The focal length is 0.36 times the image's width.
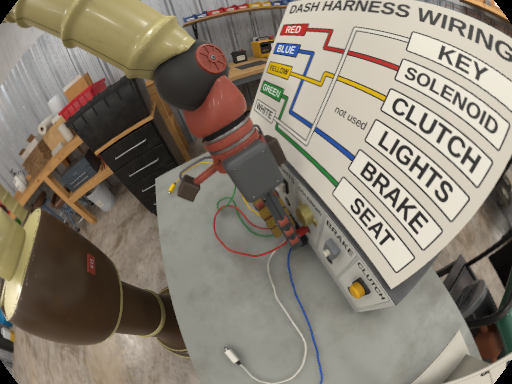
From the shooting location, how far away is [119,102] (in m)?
0.870

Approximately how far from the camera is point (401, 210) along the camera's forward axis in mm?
145

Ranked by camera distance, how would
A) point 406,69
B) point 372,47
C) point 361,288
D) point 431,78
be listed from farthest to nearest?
point 361,288, point 372,47, point 406,69, point 431,78

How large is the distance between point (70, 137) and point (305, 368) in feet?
7.490

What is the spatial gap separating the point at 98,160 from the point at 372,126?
2459 millimetres

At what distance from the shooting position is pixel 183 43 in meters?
0.117

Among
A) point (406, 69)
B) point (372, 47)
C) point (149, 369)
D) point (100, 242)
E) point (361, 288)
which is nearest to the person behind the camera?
point (406, 69)

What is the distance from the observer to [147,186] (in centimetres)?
139.8

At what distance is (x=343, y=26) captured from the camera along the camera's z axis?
0.526 feet

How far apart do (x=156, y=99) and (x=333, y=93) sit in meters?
1.665

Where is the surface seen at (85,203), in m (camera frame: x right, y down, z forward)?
(-2.822, 0.190, 2.122)

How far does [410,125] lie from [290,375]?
0.411 metres

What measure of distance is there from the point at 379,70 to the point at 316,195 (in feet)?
0.615

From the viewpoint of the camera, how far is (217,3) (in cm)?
126.7

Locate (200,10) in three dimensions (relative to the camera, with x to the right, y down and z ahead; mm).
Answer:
(-609, -1992, 1252)

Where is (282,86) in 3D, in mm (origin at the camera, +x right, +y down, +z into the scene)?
(48, -190, 293)

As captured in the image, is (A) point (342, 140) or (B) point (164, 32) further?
(A) point (342, 140)

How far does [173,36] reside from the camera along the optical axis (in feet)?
0.357

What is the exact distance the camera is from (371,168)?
17.4 cm

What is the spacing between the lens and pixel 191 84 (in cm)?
13.9

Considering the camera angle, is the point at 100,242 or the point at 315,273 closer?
the point at 315,273

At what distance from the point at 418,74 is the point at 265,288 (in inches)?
15.99

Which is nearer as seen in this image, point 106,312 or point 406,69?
point 406,69
